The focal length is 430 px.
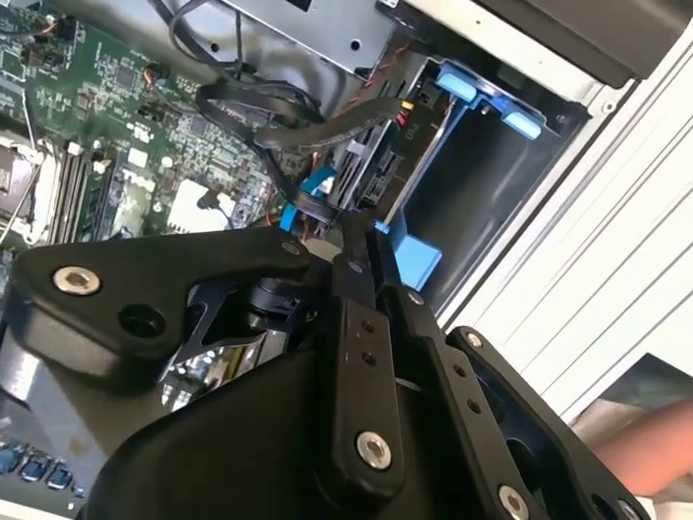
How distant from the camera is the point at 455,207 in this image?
26.4 centimetres

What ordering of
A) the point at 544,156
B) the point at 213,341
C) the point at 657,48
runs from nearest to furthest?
1. the point at 213,341
2. the point at 657,48
3. the point at 544,156

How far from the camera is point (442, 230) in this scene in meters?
0.26

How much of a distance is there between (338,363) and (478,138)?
23.5cm

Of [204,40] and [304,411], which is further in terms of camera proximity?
[204,40]

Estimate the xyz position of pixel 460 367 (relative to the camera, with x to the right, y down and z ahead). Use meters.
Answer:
(0.026, 0.025, 0.096)

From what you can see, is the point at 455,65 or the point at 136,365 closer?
the point at 136,365

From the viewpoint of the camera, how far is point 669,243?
36.9 cm

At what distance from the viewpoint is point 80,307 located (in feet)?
0.22

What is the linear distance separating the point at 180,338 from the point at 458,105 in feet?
0.55

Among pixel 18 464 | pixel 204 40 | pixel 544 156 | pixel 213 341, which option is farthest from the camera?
pixel 18 464

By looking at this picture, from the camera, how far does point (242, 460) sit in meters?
0.06

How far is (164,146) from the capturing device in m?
0.33

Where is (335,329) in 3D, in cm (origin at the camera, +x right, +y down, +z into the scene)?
(-0.2, 1.5, 9.0)

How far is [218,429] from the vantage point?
65mm

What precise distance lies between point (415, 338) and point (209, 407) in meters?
0.05

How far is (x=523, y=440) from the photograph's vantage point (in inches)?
3.82

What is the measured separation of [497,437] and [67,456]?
0.07 m

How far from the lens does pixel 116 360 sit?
0.06 meters

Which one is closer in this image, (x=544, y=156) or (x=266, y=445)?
(x=266, y=445)

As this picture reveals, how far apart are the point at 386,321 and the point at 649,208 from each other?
35.6 cm

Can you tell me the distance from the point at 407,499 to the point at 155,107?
1.079 ft

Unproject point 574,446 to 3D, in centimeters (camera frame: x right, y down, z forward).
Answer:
(4.8, 4.0, 9.0)
